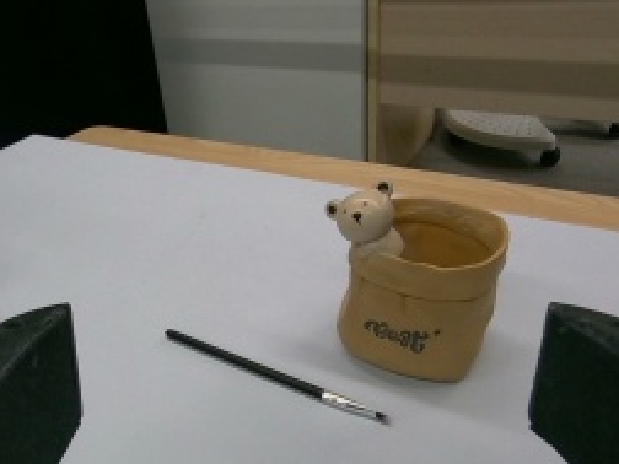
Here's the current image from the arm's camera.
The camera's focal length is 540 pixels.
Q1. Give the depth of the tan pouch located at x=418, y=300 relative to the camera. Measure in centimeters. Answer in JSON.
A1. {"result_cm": 25.7}

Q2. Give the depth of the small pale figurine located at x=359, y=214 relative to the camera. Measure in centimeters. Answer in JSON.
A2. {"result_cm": 25.0}

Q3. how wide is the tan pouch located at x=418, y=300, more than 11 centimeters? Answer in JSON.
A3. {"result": false}

